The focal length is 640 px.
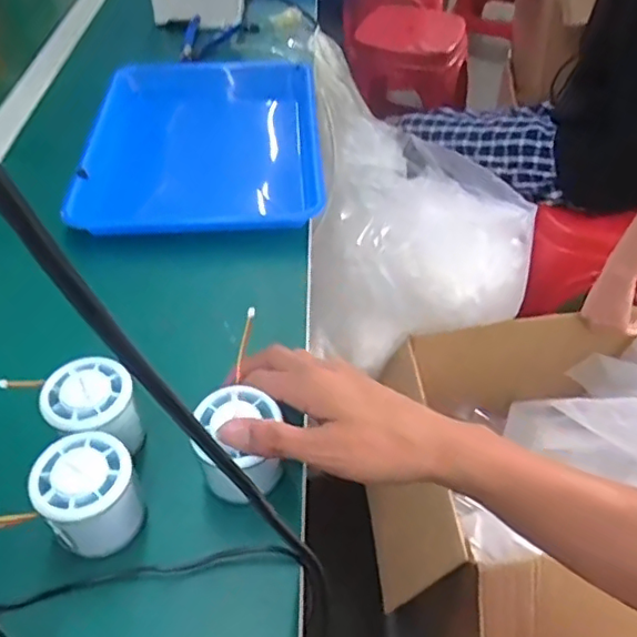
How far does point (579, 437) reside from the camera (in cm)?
91.0

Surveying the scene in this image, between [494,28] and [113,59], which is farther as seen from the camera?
[494,28]

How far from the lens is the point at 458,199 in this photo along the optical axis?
3.045ft

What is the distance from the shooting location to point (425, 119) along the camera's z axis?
1246 millimetres

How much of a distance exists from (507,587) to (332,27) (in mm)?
2172

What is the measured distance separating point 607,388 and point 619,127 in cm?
44.9

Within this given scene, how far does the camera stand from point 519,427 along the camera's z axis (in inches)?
39.42

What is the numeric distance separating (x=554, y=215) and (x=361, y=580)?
2.585 ft

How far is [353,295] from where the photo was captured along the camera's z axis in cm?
88.4

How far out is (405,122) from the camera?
1307 millimetres

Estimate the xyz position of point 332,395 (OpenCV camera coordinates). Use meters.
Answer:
(0.008, 0.047, 0.388)

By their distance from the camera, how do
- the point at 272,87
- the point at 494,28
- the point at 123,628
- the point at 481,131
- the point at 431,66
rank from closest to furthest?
1. the point at 123,628
2. the point at 272,87
3. the point at 481,131
4. the point at 431,66
5. the point at 494,28

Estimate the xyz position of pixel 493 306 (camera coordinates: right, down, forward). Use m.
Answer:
(0.247, -0.016, 0.899)

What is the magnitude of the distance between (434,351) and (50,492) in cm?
77.9

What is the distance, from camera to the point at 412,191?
0.911 m

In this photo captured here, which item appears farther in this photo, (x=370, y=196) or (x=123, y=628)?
(x=370, y=196)

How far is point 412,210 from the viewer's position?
2.942ft

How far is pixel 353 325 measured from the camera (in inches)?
35.62

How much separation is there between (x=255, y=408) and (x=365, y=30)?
152.1cm

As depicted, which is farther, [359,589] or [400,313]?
[359,589]

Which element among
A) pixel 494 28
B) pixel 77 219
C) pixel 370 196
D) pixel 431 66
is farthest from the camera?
pixel 494 28

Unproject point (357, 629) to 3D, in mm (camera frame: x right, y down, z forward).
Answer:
(77, 610, 1249)

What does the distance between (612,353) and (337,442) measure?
2.539ft
